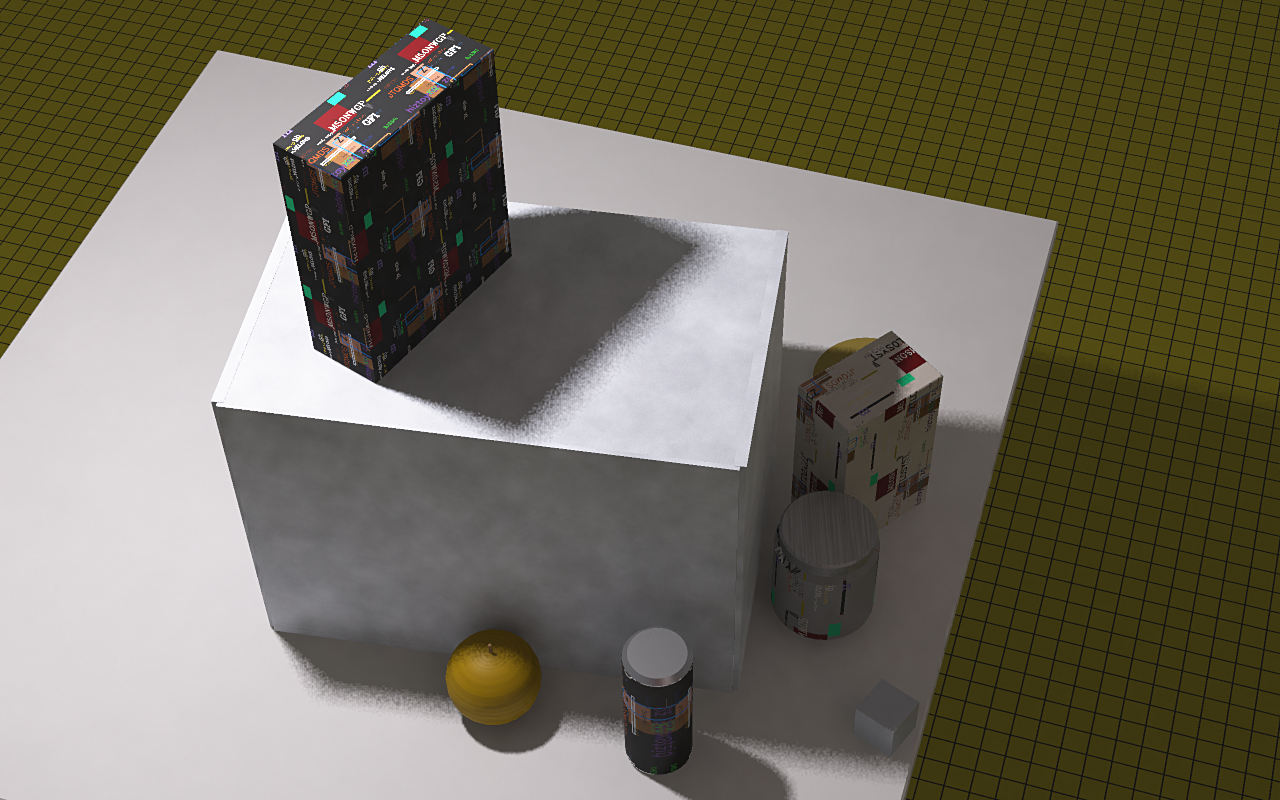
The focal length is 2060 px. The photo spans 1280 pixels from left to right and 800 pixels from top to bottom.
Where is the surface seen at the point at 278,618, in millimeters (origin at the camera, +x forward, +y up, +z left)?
(1688, -179, 297)

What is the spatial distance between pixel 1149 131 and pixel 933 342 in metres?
1.258

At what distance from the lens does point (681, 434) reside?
146.4 cm

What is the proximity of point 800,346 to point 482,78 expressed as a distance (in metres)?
0.562

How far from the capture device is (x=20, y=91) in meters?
3.116

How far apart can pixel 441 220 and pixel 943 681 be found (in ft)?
3.753

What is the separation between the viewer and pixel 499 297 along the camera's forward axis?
1555 mm

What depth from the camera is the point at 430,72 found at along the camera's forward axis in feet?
4.638

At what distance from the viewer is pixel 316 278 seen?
57.15 inches

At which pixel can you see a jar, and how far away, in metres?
(825,565), 1.613 metres

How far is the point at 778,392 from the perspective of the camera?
5.651 ft

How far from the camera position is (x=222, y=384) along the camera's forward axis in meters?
1.501

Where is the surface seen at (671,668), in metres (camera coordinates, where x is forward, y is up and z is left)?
(1.513, -0.198, -0.023)

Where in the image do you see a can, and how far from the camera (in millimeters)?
(658, 700), 1522 millimeters

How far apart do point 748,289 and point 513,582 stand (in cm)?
29.0

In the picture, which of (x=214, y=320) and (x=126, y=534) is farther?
(x=214, y=320)

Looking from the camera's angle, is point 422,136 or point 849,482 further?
point 849,482

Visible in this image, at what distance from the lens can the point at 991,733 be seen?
7.712ft

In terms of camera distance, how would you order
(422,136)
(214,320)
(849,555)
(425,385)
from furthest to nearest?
(214,320)
(849,555)
(425,385)
(422,136)
